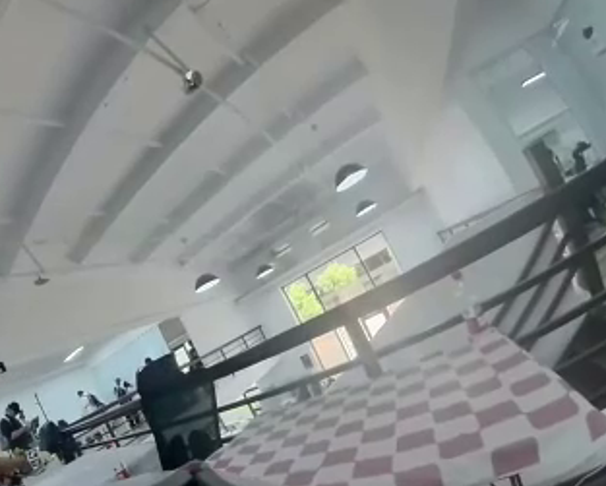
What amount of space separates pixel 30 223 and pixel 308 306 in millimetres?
5047

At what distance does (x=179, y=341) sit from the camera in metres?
5.003

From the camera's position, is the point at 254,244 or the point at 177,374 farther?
the point at 254,244

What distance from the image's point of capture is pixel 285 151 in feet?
18.388

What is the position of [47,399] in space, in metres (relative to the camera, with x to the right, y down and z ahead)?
(-4.247, 2.485, 3.169)

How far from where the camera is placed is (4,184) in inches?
95.40

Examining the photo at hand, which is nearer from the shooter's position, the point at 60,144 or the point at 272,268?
the point at 60,144

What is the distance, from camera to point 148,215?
493.5 cm

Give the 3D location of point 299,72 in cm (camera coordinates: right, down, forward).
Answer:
(6.3, -242.6, 428.9)

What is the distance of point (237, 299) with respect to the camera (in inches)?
235.86

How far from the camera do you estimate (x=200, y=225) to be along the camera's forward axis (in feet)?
19.632

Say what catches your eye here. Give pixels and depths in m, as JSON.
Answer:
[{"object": "table", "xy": [452, 417], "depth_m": 0.594}]

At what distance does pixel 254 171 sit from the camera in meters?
5.619

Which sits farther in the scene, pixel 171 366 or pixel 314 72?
pixel 314 72

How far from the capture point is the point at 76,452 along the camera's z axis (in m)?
1.818

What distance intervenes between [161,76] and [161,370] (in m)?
3.353

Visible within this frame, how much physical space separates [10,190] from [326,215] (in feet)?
19.312

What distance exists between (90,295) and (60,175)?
8.530 feet
